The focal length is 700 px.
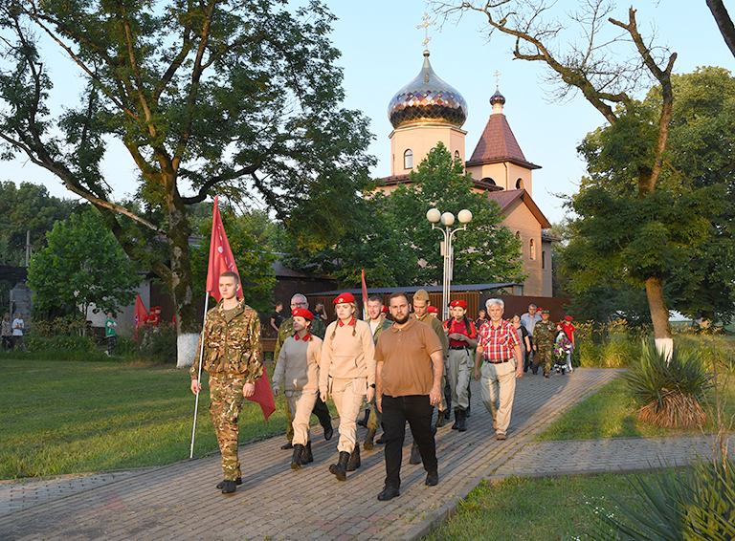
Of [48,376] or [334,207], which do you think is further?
[334,207]

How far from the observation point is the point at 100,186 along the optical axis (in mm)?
24438

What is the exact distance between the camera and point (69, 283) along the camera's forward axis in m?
33.3

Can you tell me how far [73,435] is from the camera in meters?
9.82

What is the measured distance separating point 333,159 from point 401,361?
17.7m

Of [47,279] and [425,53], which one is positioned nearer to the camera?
[47,279]

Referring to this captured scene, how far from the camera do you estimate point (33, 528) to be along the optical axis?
546 centimetres

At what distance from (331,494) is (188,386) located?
1067 cm

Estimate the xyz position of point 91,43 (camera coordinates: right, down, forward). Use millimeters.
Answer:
(-8655, -7125, 22000)

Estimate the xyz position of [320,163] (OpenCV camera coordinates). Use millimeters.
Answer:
(-1623, -3656, 24047)

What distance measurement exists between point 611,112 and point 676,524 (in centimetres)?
1662

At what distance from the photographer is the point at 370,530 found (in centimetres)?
546

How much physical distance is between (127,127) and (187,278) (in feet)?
17.7

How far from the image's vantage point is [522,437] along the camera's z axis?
9.68m

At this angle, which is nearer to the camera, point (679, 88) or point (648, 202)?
point (648, 202)

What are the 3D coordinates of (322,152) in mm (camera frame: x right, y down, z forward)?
(-1514, -3937, 23375)

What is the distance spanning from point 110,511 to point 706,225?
1596 cm

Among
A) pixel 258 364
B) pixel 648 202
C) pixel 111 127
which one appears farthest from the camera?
pixel 111 127

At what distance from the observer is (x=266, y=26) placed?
23.8 metres

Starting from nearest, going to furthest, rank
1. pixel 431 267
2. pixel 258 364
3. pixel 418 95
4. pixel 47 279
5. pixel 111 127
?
pixel 258 364, pixel 111 127, pixel 47 279, pixel 431 267, pixel 418 95

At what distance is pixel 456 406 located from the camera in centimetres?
1034

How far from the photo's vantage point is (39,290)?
3353 centimetres

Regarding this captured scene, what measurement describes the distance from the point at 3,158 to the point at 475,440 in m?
21.5
